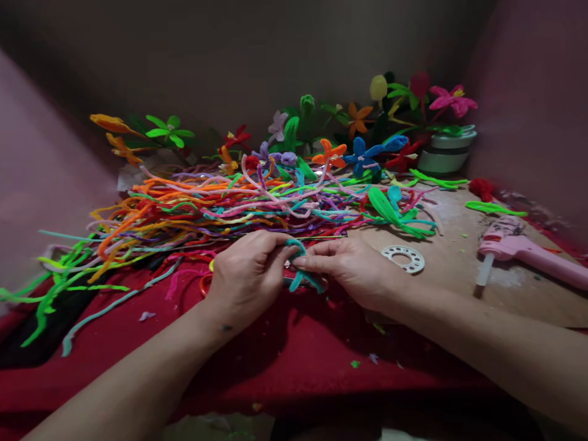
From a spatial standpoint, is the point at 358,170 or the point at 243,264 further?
the point at 358,170

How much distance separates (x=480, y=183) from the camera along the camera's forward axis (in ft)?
1.096

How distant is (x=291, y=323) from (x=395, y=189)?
0.309 metres

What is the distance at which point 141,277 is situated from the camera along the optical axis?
300 millimetres

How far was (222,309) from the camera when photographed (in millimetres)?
150

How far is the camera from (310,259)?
0.192 meters

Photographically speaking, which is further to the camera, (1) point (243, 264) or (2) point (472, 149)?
(2) point (472, 149)

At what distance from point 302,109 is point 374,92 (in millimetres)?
140

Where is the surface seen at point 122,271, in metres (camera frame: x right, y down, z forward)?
(-0.276, 0.109, 0.317)

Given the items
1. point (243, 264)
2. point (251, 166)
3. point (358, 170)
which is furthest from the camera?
point (358, 170)

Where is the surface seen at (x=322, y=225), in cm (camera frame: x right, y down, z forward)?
(4.8, 1.2, 33.2)

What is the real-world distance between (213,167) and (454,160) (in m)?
0.524

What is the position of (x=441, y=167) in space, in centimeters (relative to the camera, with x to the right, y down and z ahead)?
(29.4, -14.0, 38.5)

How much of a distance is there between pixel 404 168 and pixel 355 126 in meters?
0.164

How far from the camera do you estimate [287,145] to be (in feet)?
1.293

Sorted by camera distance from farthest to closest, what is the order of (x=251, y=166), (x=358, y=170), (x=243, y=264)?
(x=358, y=170)
(x=251, y=166)
(x=243, y=264)

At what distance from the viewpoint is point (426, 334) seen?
6.24 inches

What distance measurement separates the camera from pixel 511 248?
0.222m

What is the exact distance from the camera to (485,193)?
321 mm

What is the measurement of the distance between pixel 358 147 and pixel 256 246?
1.109 feet

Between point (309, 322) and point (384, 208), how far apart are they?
0.226m

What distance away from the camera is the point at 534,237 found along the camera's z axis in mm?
256
